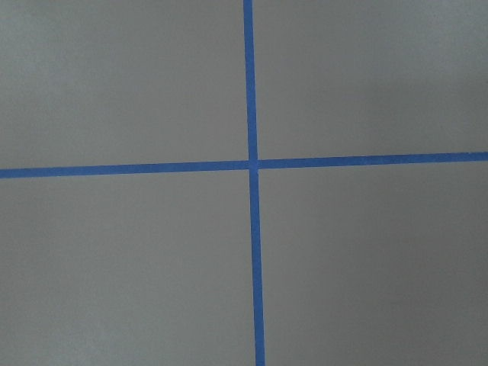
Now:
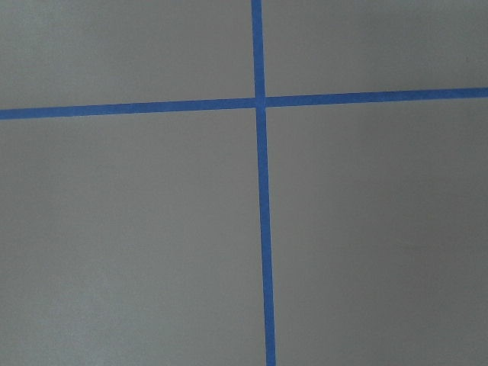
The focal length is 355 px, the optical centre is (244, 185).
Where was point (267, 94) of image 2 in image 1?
[259, 158]
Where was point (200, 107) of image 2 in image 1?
[198, 168]
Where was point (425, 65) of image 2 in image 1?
[403, 133]
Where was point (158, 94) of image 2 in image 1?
[159, 157]
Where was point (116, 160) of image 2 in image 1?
[117, 217]
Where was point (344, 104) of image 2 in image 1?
[330, 166]
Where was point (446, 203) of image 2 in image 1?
[428, 259]
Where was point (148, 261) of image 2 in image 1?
[145, 314]
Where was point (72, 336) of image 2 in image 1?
out of view
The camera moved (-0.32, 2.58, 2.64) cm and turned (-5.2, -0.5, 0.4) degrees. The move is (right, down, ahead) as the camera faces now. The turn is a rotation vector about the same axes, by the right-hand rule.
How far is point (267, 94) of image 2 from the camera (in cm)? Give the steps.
In image 1: (259, 158)
Lens distortion: small
Corrected for the turn = (259, 158) rotated by (5.2, 0.5, -0.4) degrees = (262, 125)
Disparity in y = 125 - 94 = 31 px
Pixels from centre = 125 - 185 = -60 px
Depth = (focal length * move down - pixels from centre * move ahead) / disparity = (355 * 2.58 - (-60) * 2.64) / 31 = (915.9 - (-158.4)) / 31 = 1074.3 / 31 = 34.7 cm
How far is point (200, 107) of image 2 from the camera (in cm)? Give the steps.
In image 1: (198, 168)
Lens distortion: small
Corrected for the turn = (198, 168) rotated by (5.2, 0.5, -0.4) degrees = (201, 136)
Disparity in y = 136 - 107 = 29 px
Pixels from centre = 136 - 185 = -49 px
Depth = (focal length * move down - pixels from centre * move ahead) / disparity = (355 * 2.58 - (-49) * 2.64) / 29 = (915.9 - (-129.36)) / 29 = 1045.26 / 29 = 36.0 cm
